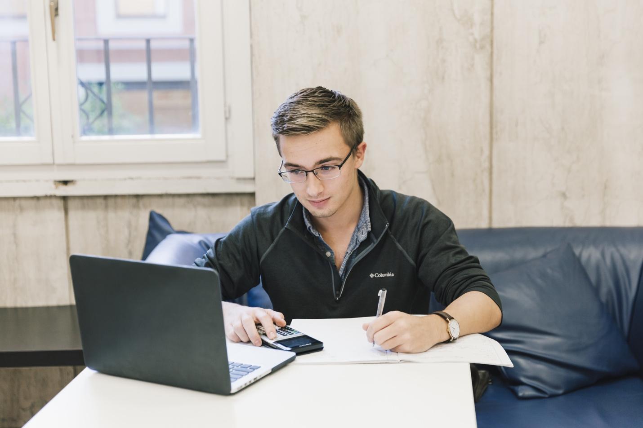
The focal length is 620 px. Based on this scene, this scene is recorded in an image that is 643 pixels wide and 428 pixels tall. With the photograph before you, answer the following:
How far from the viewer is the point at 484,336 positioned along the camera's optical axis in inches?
55.2

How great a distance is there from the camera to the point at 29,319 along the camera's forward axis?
2.43 meters

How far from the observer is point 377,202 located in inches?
70.8

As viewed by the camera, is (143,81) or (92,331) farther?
(143,81)

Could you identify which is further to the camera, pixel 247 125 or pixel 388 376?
pixel 247 125

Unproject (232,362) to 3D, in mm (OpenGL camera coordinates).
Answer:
(-174, -290, -1211)

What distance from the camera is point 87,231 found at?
2594mm

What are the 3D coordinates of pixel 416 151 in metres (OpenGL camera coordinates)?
(0.38, 0.25, -2.49)

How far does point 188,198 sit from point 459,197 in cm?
112

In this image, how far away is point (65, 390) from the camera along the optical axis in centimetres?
114

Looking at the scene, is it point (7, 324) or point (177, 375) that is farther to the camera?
point (7, 324)

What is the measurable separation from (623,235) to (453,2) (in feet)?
3.59

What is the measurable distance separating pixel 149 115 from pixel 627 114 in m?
1.93

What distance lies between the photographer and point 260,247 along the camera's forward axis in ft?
5.98

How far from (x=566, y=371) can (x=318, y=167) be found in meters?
1.02

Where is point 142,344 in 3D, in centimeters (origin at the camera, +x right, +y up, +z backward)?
(-32, -24, -112)

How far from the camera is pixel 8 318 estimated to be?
8.09 ft

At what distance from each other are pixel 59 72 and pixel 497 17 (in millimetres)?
1766

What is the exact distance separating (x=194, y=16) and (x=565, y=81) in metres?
1.50

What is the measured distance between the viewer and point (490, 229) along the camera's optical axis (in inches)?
94.0

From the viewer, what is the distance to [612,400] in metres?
1.85
